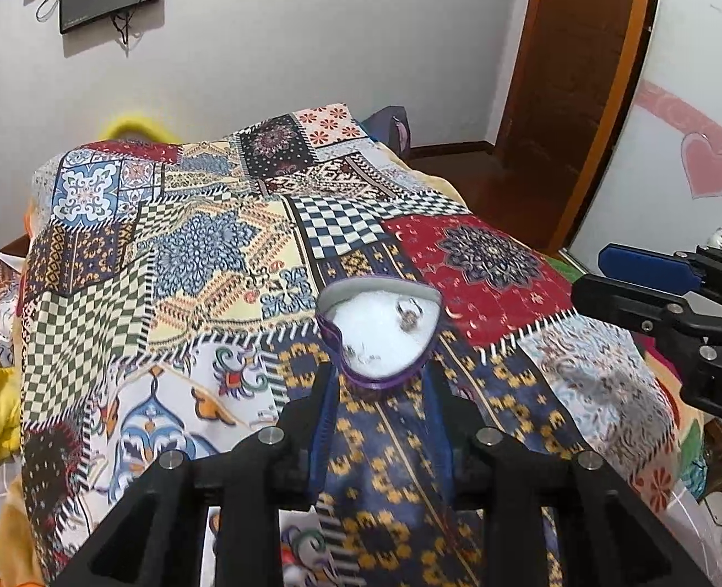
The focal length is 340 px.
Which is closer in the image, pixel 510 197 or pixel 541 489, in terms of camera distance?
pixel 541 489

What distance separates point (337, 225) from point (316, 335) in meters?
0.148

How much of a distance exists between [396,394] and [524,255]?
0.741 feet

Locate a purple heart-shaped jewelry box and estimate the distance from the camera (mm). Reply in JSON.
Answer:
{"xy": [381, 330], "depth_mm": 261}

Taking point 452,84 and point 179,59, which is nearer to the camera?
point 179,59

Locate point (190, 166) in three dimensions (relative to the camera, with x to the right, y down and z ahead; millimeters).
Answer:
(-349, -254, 591)

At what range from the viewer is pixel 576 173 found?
1.457 meters

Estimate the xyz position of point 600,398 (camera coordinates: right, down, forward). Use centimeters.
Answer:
(19.0, 8.6, 21.2)

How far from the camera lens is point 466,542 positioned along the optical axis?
15.7 centimetres

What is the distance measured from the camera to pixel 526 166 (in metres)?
1.800

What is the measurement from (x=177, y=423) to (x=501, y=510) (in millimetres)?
210

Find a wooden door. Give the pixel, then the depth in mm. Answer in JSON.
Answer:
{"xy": [573, 69], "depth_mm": 1227}

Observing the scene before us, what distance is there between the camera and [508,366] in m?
0.243

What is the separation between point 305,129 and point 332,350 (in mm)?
585

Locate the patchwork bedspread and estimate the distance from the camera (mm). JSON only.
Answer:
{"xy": [188, 262], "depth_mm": 322}

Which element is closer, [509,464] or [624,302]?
[509,464]

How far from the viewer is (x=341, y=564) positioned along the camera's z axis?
0.141 metres

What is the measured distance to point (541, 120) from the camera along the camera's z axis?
1567 mm

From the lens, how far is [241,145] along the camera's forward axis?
69.1 centimetres

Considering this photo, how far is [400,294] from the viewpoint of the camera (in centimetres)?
28.0
